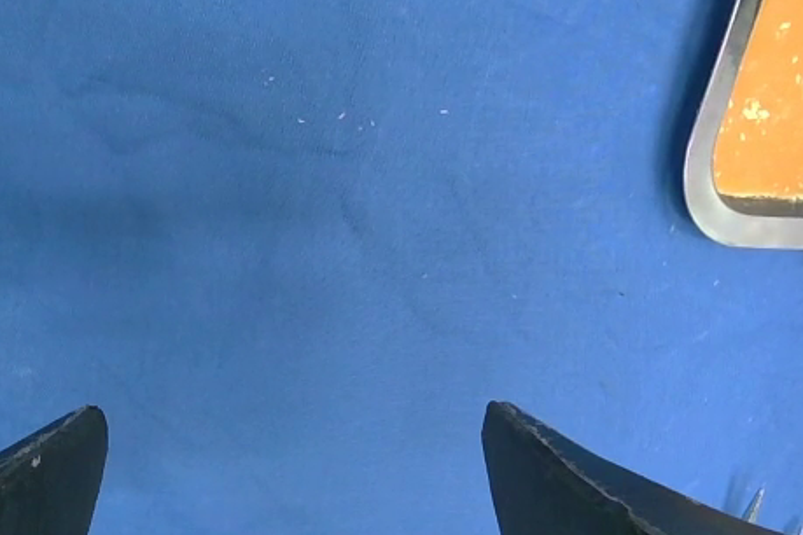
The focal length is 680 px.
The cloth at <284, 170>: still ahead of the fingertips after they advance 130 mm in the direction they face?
No.
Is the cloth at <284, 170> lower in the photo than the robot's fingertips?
No.
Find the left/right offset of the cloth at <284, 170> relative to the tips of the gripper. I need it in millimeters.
Estimate: 5 mm left.
